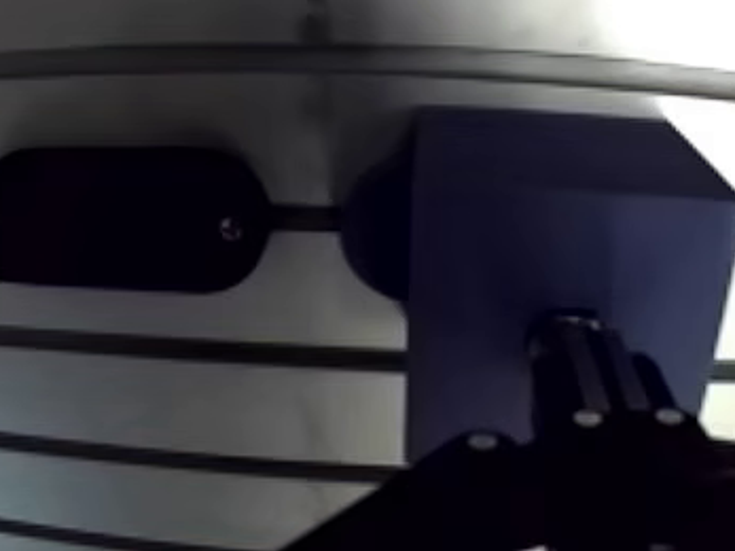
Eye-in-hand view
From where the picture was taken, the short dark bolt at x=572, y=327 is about 17 cm away.
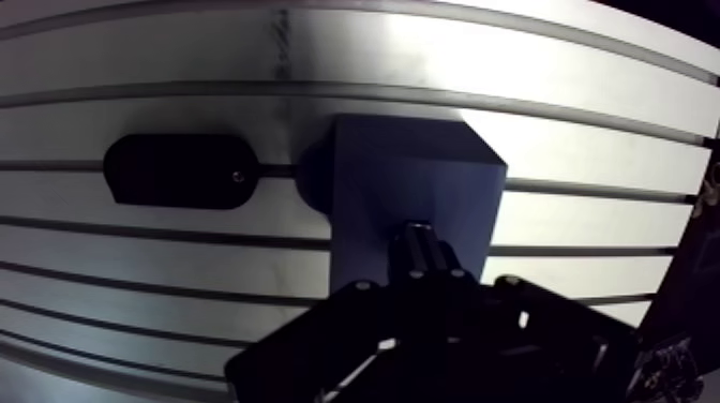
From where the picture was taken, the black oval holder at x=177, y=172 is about 23 cm away.
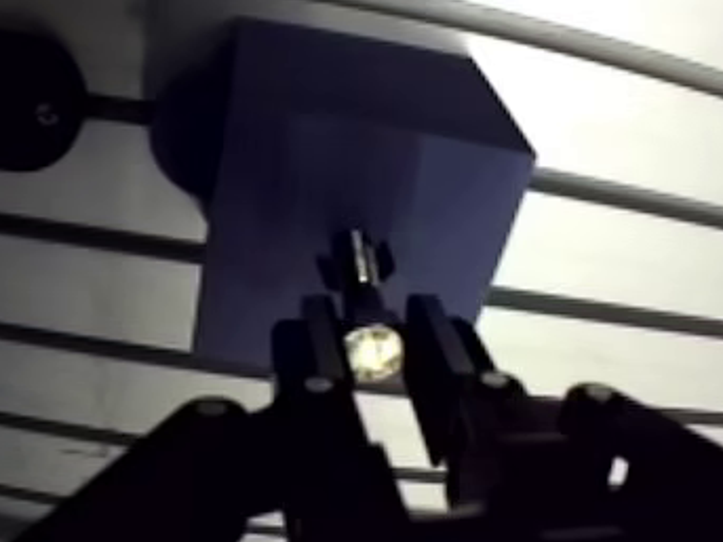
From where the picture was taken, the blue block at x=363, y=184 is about 19 cm away.
